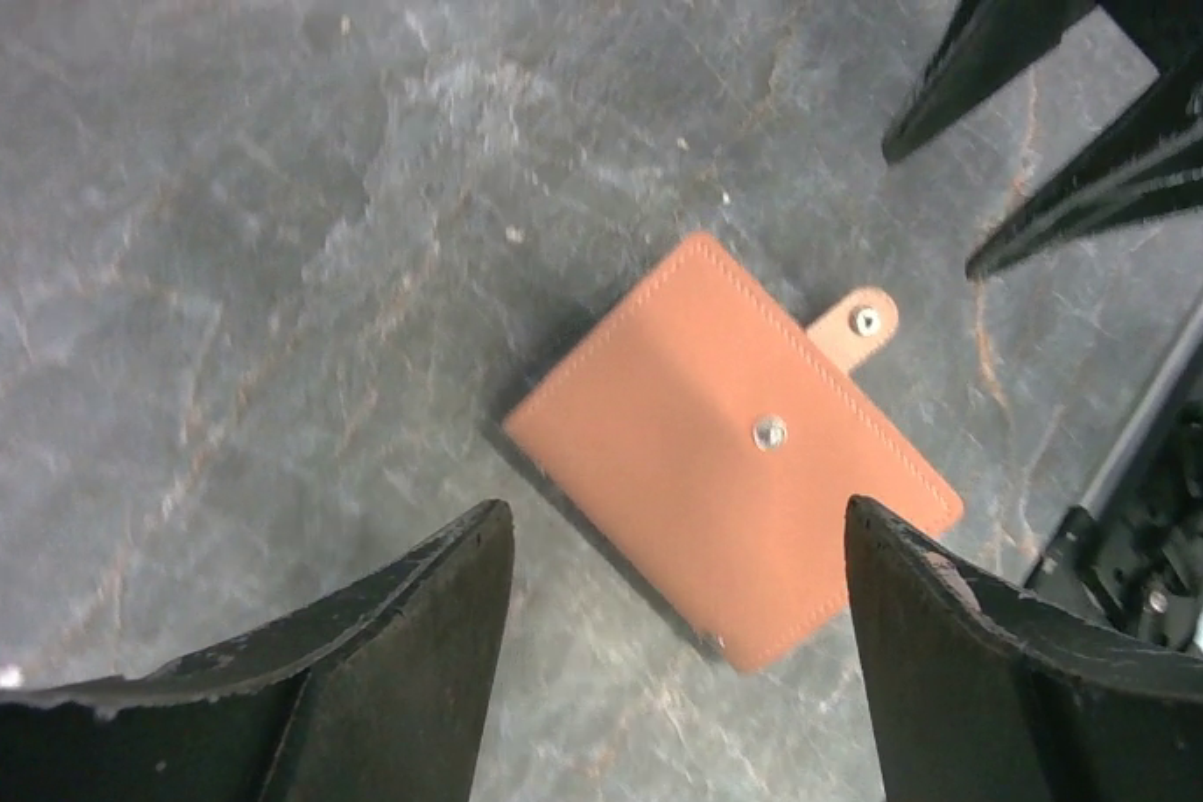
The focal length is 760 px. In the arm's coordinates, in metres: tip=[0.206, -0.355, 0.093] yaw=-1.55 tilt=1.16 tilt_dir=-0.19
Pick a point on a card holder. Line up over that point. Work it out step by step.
Card holder: at (703, 428)
Spot straight below the gripper: (555, 542)
Gap right in the picture ≈ 0.026 m
Gap up in the picture ≈ 0.027 m
Picture right, in the arm's axes = (cos(yaw), sin(yaw)) = (cos(-1.55), sin(-1.55)) = (0.021, -1.000)
Picture up, in the arm's axes = (-sin(yaw), cos(yaw)) = (1.000, 0.021)
Move = gap right × picture right + gap up × picture up = 0.026 × (0.021, -1.000) + 0.027 × (1.000, 0.021) = (0.028, -0.025) m
Goal = tip + move = (0.206, -0.355) + (0.028, -0.025) = (0.234, -0.380) m
Distance to move = √(0.028² + (-0.025)²) = 0.038 m
Already lined up (within 0.02 m)? 0.038 ≥ 0.02, so no
